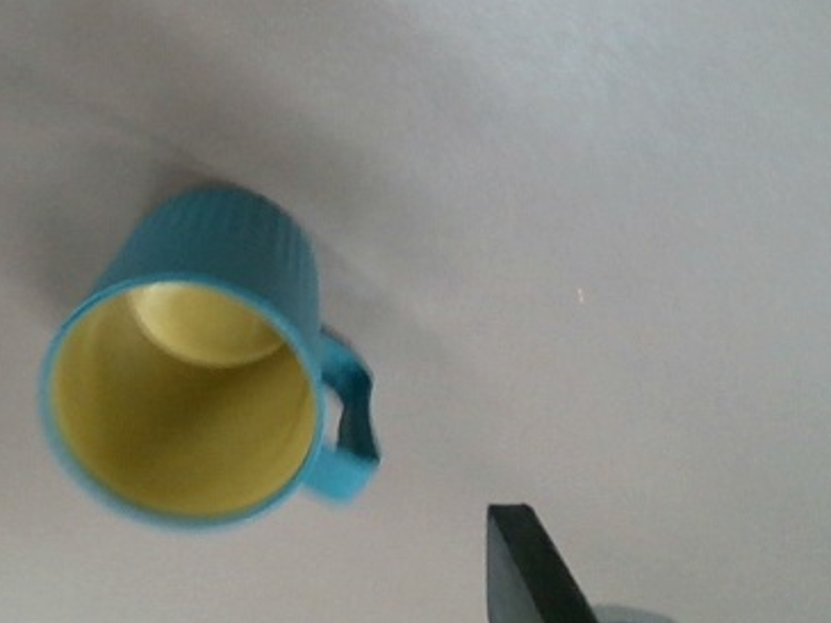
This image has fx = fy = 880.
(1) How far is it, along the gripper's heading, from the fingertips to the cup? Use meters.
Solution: 0.168 m
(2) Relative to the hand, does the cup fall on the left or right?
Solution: left
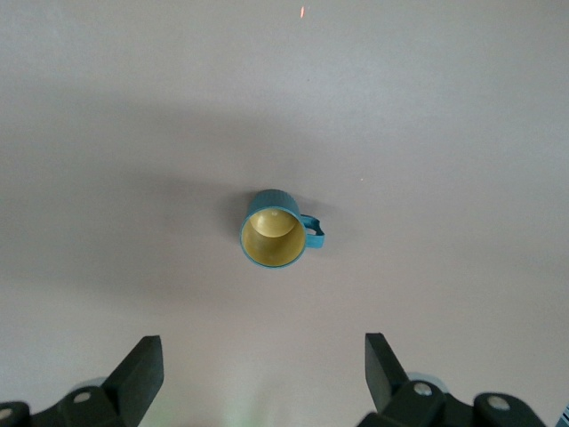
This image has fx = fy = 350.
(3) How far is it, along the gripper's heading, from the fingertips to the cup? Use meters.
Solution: 0.344 m
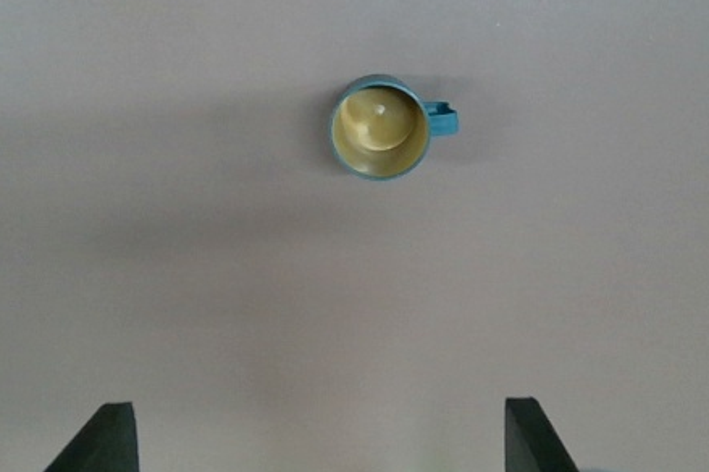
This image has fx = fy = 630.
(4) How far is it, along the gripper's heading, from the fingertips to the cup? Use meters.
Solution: 0.436 m
